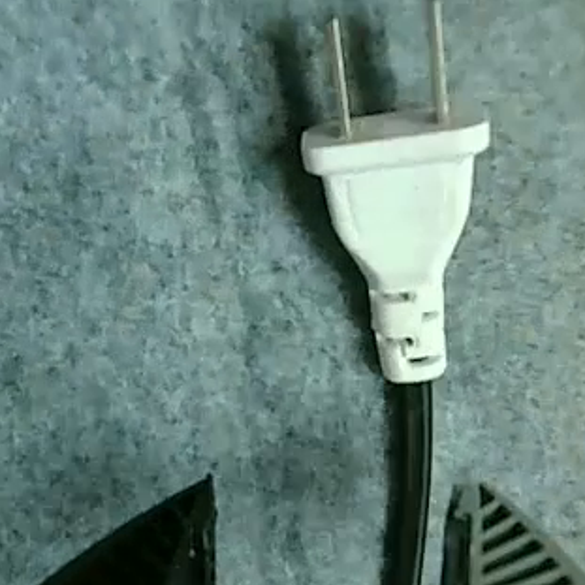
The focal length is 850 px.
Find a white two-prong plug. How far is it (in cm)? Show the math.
Pixel: (395, 170)
Endpoints: (331, 218), (473, 165)
Size in pixels = sqrt((473 - 331)^2 + (218 - 165)^2) = 152 px
True size: about 2.0 cm
Depth = focal length * true size / size in pixels = 850 * 2.0 / 152 = 11.2 cm
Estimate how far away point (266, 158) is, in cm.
12.1
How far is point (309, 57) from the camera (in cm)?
11.8
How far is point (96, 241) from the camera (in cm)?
12.3
